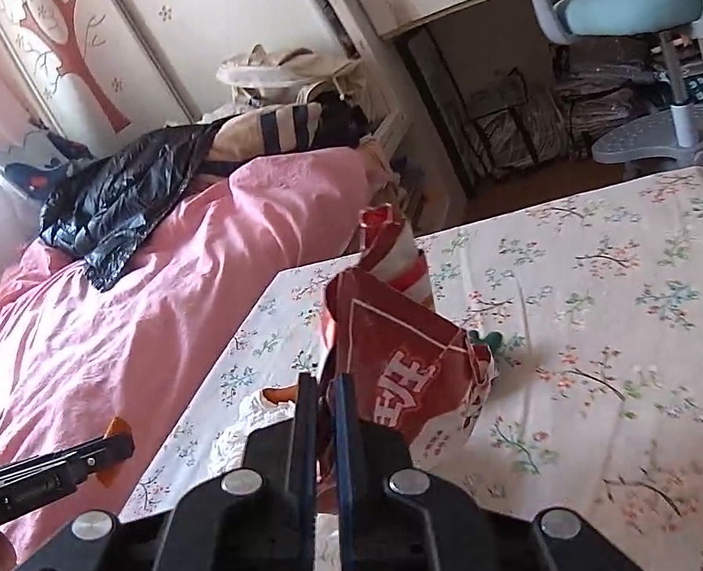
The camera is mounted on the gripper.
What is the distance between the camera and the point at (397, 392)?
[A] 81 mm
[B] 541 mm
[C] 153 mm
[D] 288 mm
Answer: C
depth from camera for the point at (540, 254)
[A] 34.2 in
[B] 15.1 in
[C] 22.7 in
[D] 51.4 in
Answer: B
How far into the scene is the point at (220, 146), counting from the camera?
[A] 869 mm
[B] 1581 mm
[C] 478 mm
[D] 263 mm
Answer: A
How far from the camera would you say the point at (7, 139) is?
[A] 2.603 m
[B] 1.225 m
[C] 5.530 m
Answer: B
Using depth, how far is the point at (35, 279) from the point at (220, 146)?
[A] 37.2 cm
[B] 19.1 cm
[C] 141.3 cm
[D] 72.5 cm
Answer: D
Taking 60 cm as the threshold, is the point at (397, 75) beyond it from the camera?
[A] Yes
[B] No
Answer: A
